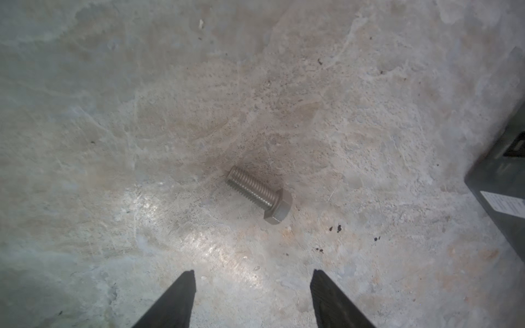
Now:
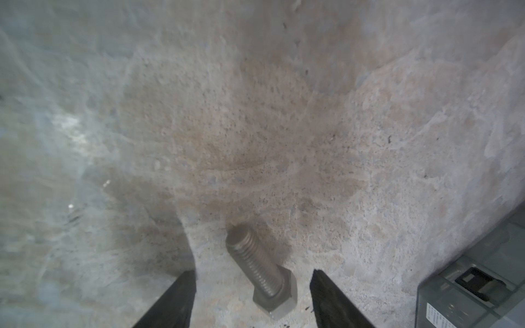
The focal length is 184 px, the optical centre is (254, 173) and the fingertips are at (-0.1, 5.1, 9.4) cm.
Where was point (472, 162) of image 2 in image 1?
[433, 36]
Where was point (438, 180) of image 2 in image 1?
[401, 69]
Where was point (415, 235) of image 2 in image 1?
[413, 128]
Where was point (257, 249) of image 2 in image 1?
[244, 176]
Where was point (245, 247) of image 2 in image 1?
[234, 176]
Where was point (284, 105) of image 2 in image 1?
[223, 80]
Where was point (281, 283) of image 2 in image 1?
[276, 197]
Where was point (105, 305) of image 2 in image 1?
[173, 248]
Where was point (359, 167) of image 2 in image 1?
[305, 93]
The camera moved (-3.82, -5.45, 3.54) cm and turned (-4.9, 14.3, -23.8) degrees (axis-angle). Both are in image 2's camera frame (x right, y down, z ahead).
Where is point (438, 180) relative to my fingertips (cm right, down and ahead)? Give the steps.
In image 1: (401, 69)
Lens distortion: small
Without the rotation = (401, 69) rotated by (4.9, -14.3, 23.8) degrees = (368, 119)
Disparity in x = 368 - 438 = -70 px
Pixels from centre = 368 - 254 = 114 px
Depth = (focal length * move right - pixels from centre * move ahead) / disparity = (184 * (-3.82) - 114 * 3.54) / (-70) = (-702.88 - 403.56) / (-70) = -1106.44 / (-70) = 15.8 cm
Right of the camera = (x - centre x) * depth / focal length = (438 - 254) * 15.8 / 184 = 15.8 cm
Down from the camera = (y - centre y) * depth / focal length = (180 - 173) * 15.8 / 184 = 0.6 cm
Offset = (right, down, depth) - fingertips = (15.8, 0.6, 15.8) - (-0.1, 5.1, 9.4) = (15.9, -4.5, 6.4) cm
Between the fingers? no
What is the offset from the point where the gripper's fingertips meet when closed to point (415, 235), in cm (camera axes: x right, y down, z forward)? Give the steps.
In image 1: (413, 128)
Lens distortion: small, but non-square pixels can throw off triangulation
Depth by eye: about 16.9 cm
Right of the camera: about 14.9 cm
Down from the camera: about 5.3 cm
Offset = (right, down, depth) - fingertips = (14.9, 5.3, 16.9) - (-0.1, 5.1, 9.4) = (15.0, 0.2, 7.5) cm
Between the fingers? no
